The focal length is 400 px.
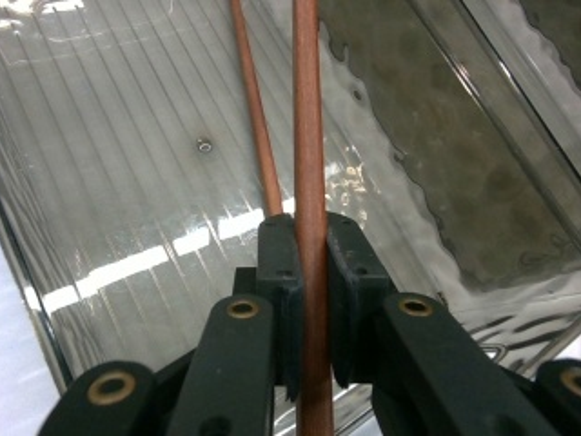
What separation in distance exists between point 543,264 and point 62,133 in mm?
200

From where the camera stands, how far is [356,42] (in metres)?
0.183

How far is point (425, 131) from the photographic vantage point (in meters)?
0.169

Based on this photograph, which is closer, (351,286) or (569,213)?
(351,286)

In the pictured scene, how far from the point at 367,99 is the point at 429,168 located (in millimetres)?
45

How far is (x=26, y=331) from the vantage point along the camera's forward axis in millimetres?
138

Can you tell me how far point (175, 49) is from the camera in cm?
20.1

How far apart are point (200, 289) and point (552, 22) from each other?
28.6cm

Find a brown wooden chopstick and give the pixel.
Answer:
[305,137]

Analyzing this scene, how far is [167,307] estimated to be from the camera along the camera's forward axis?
157 millimetres

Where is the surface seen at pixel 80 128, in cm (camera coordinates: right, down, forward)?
(-9.4, -4.0, 17.1)

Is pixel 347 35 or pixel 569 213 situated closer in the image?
pixel 569 213

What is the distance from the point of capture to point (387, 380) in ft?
0.234

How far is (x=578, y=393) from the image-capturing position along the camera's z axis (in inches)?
2.14

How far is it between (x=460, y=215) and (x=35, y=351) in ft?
0.572

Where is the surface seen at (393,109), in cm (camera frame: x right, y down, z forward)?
(4.6, -4.9, 18.0)

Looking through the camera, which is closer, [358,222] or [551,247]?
[551,247]

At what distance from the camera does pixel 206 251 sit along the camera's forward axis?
0.557 feet
